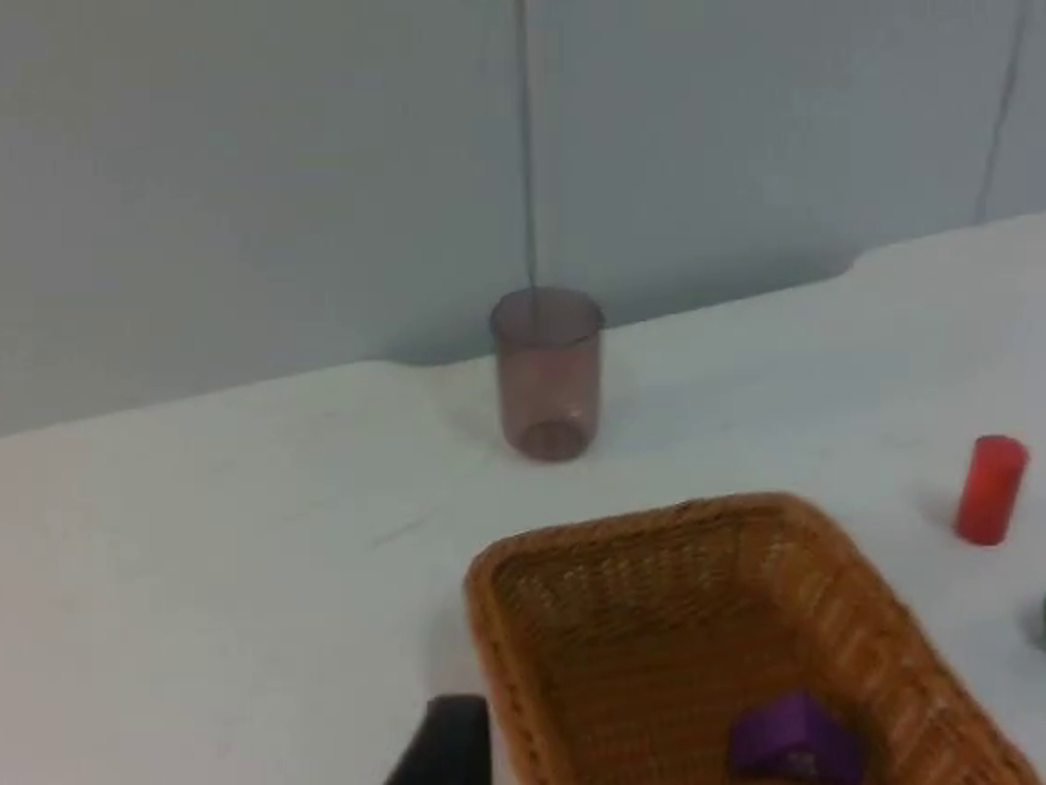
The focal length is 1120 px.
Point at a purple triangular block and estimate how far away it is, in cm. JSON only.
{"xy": [793, 740], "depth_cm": 51.4}
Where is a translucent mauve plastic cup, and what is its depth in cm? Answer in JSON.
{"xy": [550, 375], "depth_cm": 68.8}
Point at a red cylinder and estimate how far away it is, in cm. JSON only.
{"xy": [992, 486], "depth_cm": 63.5}
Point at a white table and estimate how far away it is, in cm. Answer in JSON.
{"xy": [156, 585], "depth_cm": 66.0}
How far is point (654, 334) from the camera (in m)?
0.863
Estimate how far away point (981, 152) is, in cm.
92.3
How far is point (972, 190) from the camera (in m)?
0.947
